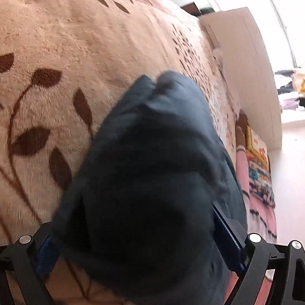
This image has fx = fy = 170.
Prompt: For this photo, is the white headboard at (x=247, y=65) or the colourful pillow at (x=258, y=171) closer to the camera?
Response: The colourful pillow is the nearer one.

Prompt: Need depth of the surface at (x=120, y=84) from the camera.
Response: 0.16 m or so.

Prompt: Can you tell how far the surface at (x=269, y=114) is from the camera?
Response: Looks like 1.61 m.

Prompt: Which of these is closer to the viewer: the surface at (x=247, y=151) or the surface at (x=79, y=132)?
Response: The nearer one is the surface at (x=79, y=132).

